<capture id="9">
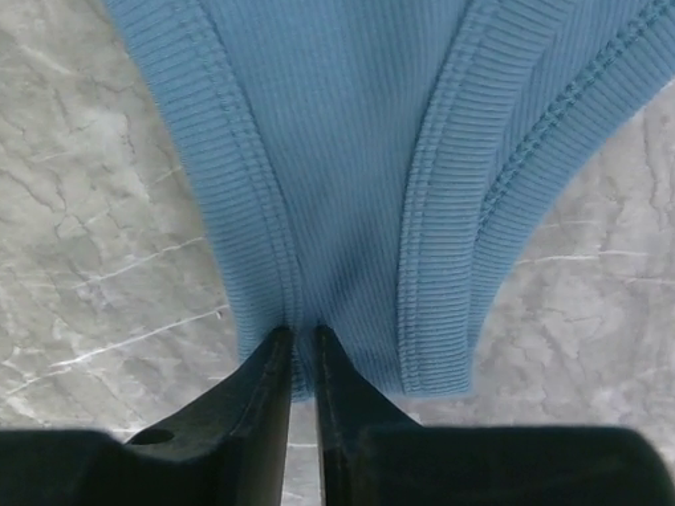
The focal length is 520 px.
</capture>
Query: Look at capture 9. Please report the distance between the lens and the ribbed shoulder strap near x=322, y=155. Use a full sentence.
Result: The z-distance from the camera to the ribbed shoulder strap near x=322, y=155 is 4.7 inches.
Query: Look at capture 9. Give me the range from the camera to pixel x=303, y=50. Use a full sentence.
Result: Along the camera's viewing axis, pixel x=303, y=50 is 4.2 inches out.
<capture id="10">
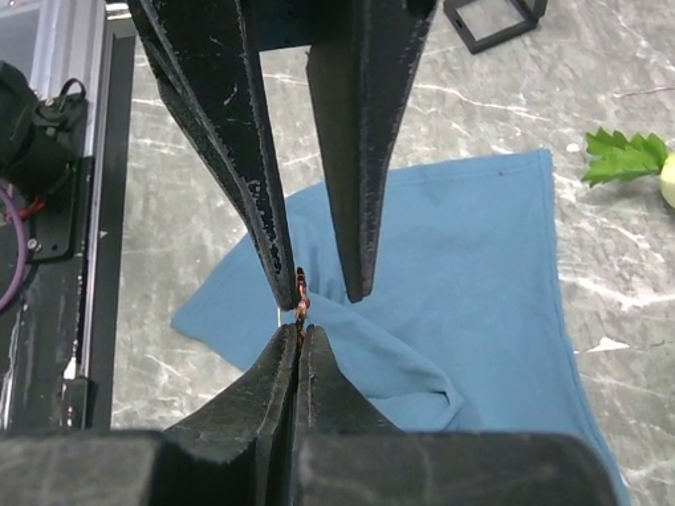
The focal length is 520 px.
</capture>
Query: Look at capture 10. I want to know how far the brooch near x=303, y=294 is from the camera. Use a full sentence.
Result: The camera is separated from the brooch near x=303, y=294 by 5.9 inches.
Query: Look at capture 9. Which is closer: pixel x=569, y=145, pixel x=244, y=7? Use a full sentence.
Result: Of pixel x=569, y=145 and pixel x=244, y=7, the shallower in depth is pixel x=244, y=7.
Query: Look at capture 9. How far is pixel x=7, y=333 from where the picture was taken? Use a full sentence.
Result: Pixel x=7, y=333 appears at a camera distance of 5.4 inches.
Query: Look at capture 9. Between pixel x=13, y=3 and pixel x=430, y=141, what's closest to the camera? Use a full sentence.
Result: Between pixel x=13, y=3 and pixel x=430, y=141, the lens is nearest to pixel x=13, y=3.
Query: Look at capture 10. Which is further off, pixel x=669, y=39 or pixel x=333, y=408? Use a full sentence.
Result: Comparing how far pixel x=669, y=39 and pixel x=333, y=408 are from the camera, the farther is pixel x=669, y=39.
